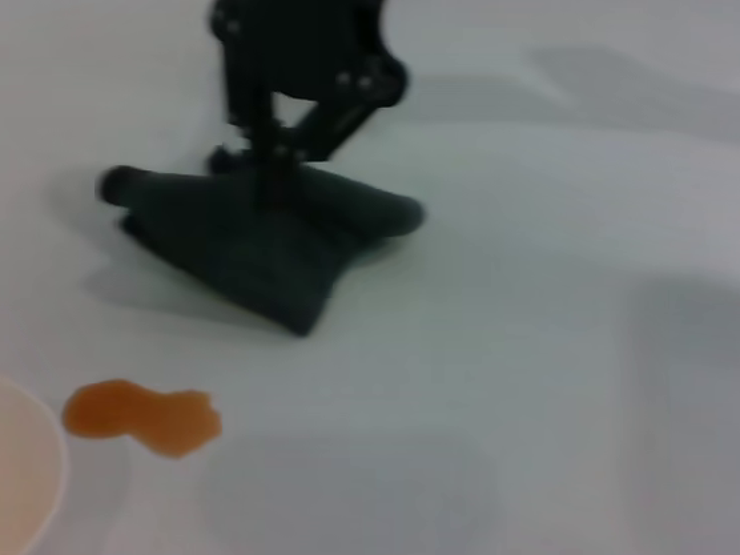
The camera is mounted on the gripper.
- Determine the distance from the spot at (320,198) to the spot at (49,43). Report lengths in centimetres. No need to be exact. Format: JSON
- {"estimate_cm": 27}
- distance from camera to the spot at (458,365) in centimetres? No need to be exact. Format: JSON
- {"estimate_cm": 34}
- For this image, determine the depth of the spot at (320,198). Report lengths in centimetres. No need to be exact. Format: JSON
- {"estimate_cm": 37}
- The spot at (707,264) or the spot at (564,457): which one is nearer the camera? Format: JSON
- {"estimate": "spot at (564,457)"}
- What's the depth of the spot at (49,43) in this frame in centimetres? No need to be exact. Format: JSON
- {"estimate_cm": 53}
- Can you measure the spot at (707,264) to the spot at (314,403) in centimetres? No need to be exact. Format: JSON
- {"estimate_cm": 23}
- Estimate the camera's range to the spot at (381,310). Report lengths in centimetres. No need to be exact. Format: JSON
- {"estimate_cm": 36}
